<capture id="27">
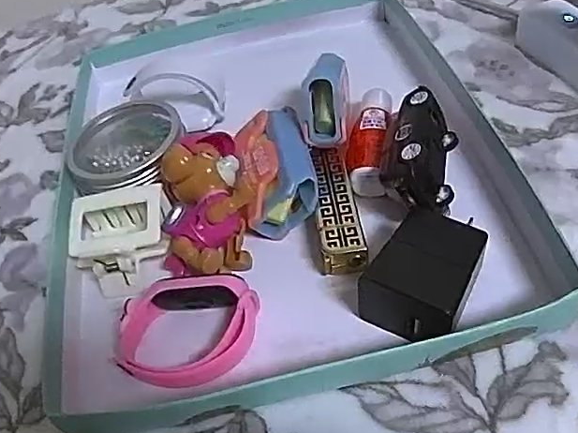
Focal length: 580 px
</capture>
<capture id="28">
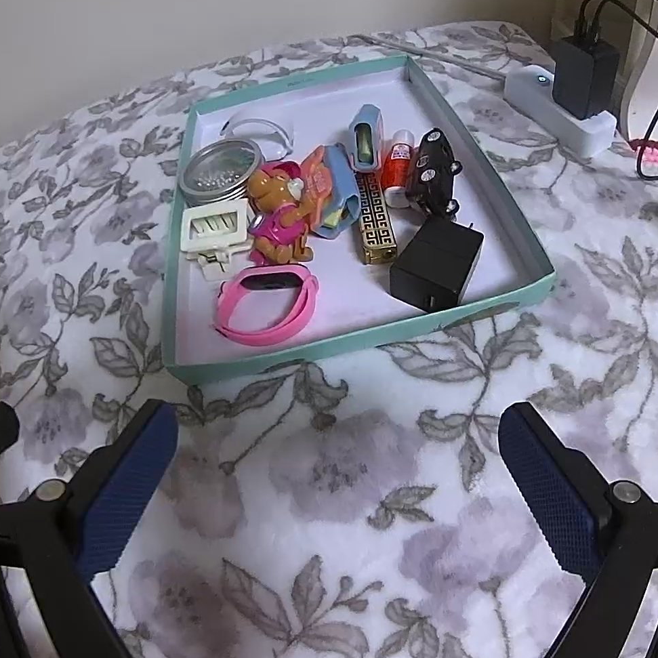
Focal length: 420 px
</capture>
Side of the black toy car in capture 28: right.
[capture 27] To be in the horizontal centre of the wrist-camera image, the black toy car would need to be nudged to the left.
